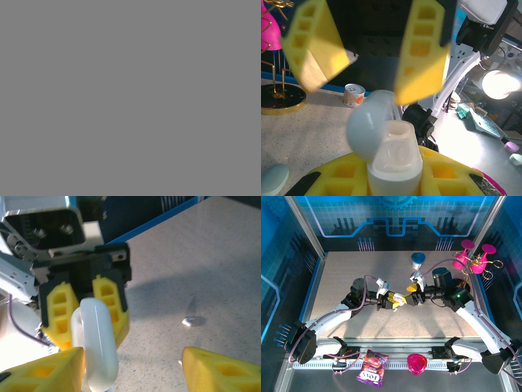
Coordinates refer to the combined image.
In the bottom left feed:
[request] left or right of the jaws: the earbud located at <187, 321>
[reply] Right.
[request] what's the forward distance to the earbud located at <187, 321> from the fingertips along the approach axis
[reply] 26.1 centimeters.
